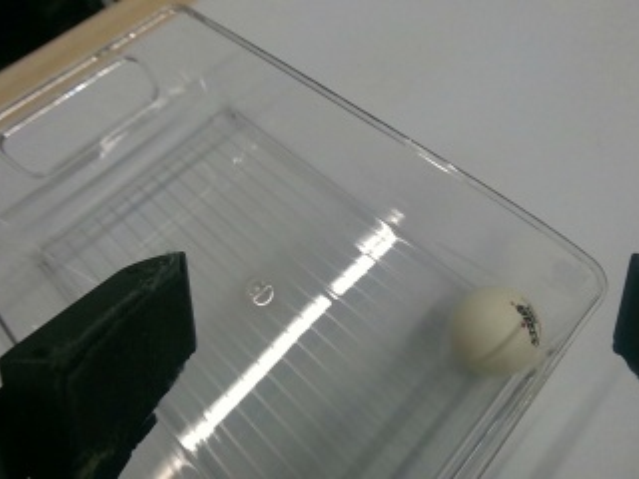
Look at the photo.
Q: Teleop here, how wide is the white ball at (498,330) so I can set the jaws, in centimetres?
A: 3.6 cm
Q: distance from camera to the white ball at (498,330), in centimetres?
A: 17.7 cm
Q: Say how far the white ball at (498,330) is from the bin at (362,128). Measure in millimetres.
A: 170 mm
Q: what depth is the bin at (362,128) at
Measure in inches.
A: 11.5 in
